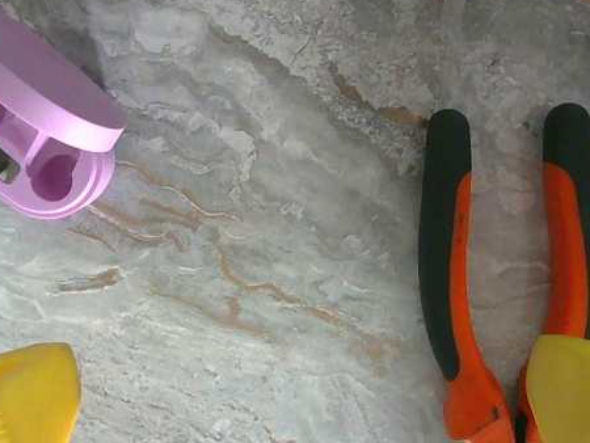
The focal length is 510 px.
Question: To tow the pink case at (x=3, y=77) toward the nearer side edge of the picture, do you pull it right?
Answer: no

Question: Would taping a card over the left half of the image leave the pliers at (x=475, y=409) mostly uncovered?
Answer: yes

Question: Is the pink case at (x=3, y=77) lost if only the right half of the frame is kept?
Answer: yes

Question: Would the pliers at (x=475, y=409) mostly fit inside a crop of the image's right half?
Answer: yes

